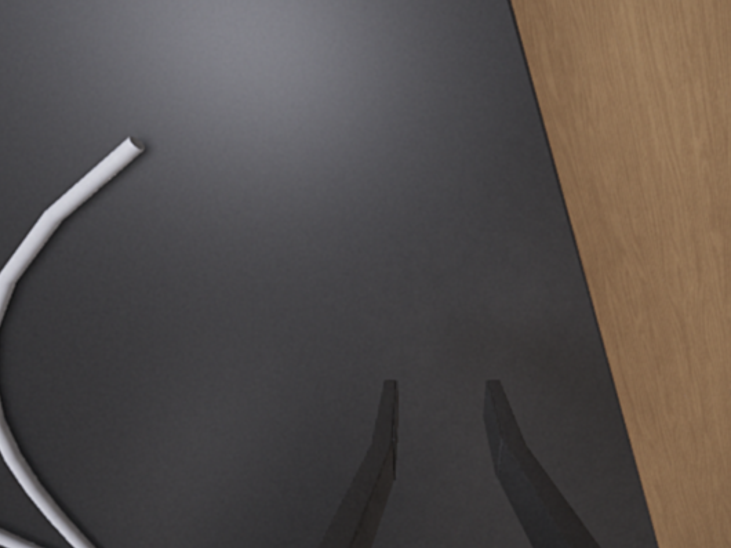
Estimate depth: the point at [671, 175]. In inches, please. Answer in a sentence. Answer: The distance from the camera to the point at [671, 175] is 34.9 inches.
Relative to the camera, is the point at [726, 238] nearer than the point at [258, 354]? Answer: no
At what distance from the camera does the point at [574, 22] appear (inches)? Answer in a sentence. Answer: From the lens, the point at [574, 22] is about 31.1 inches away.
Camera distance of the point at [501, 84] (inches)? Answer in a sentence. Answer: Along the camera's viewing axis, the point at [501, 84] is 6.1 inches out.
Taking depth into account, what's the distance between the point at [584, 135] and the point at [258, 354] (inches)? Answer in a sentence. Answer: Taking depth into account, the point at [584, 135] and the point at [258, 354] are 37.0 inches apart.
